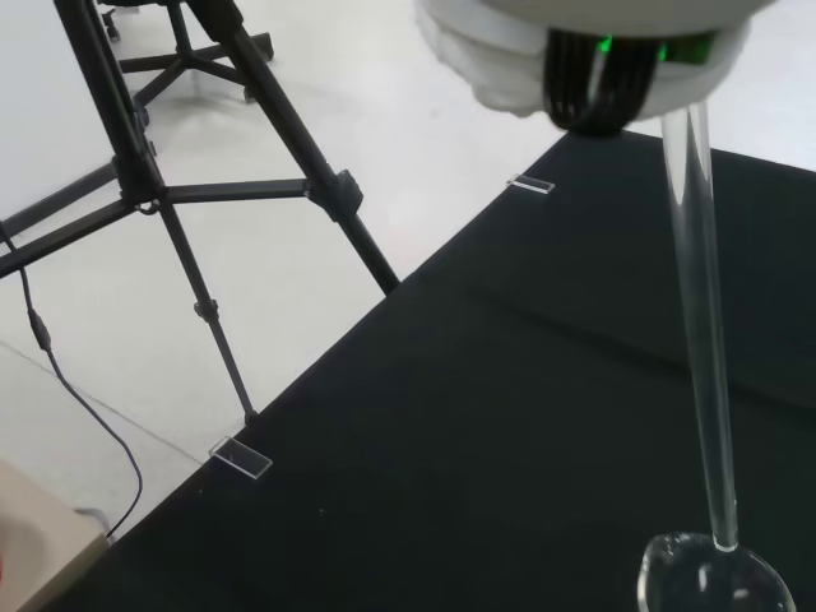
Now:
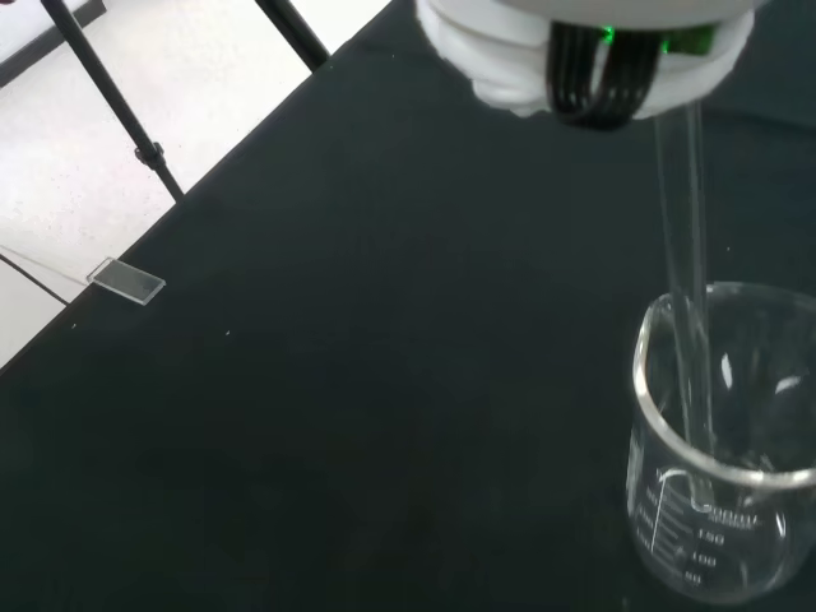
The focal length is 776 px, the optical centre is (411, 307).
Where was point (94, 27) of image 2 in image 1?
hidden
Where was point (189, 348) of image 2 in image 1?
[292, 520]
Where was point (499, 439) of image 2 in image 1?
out of view
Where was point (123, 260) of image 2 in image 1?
[238, 440]
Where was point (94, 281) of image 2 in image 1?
[216, 454]
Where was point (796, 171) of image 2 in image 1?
[756, 424]
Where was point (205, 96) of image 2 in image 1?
[241, 242]
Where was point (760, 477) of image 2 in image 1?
out of view
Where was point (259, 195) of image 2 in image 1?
[345, 395]
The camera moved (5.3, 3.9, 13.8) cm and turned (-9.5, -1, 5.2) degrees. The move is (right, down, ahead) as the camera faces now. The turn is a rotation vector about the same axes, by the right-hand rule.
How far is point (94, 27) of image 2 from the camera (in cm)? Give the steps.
Same point in image 1: hidden, so can't triangulate
Depth by eye ≈ 225.9 cm
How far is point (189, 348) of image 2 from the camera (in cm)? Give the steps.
Same point in image 1: (292, 520)
Lens distortion: small
Without the rotation = (292, 520) rotated by (9.5, 1, -5.2) degrees = (323, 395)
Shift in x = 323 − 189 = 134 px
Pixels from centre = 323 − 411 = -88 px
Depth = (focal length × move right − pixels from centre × move ahead) / shift = (776 × 5.3 − (-88) × 13.8) / 134 = (4112.8 − (-1214.4)) / 134 = 5327.2 / 134 = 39.8 cm
